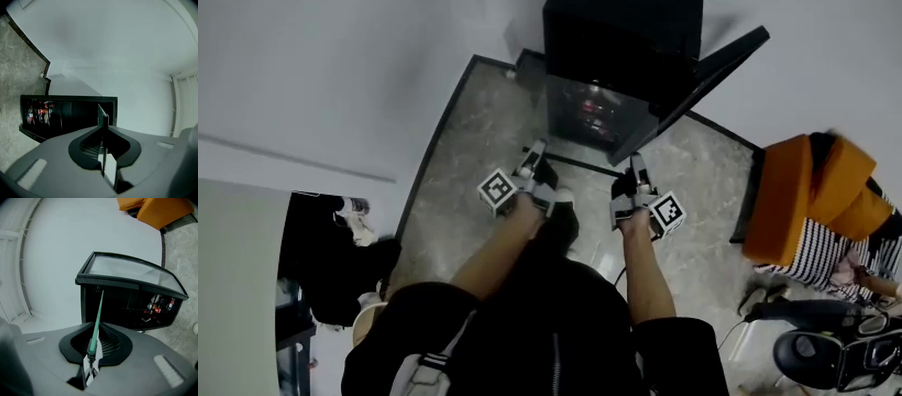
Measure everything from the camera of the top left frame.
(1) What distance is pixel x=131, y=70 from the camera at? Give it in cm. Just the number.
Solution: 80.5
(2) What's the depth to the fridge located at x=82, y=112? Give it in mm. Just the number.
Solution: 674
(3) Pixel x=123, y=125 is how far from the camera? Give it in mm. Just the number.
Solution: 756
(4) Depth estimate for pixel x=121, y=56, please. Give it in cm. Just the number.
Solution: 69.0
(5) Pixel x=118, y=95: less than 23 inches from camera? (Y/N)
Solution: N
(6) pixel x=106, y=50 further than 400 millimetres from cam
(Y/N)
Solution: Y
